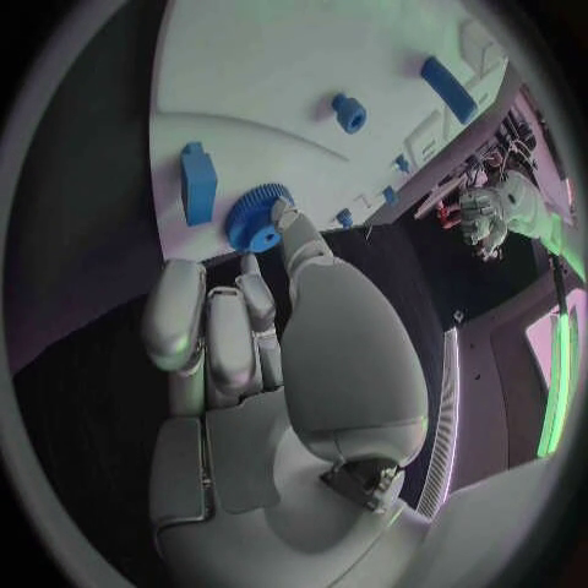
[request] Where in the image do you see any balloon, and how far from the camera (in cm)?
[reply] I don't see the balloon anywhere in the frame.
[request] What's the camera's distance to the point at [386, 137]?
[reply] It's roughly 11.3 centimeters from the lens.
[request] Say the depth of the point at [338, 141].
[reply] The depth is 8.6 centimeters.
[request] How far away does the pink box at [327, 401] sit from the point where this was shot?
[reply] The camera can't see the pink box from here.
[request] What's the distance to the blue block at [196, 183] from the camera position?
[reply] It's roughly 4.9 centimeters from the lens.
